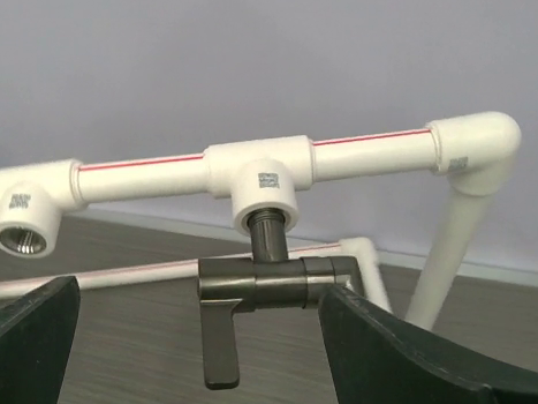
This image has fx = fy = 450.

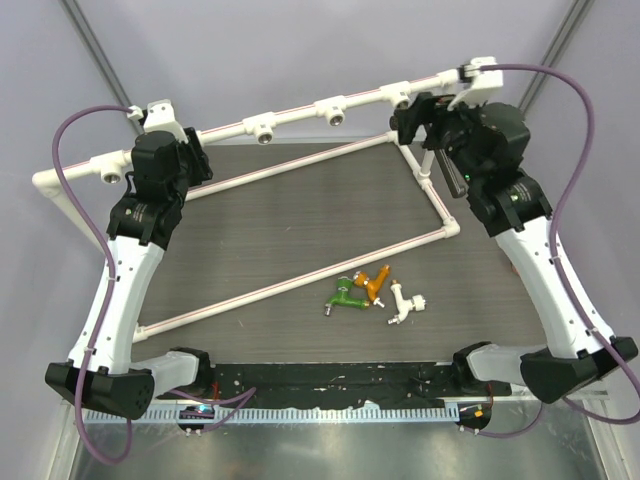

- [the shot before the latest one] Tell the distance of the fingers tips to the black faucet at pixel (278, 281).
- 9.0cm
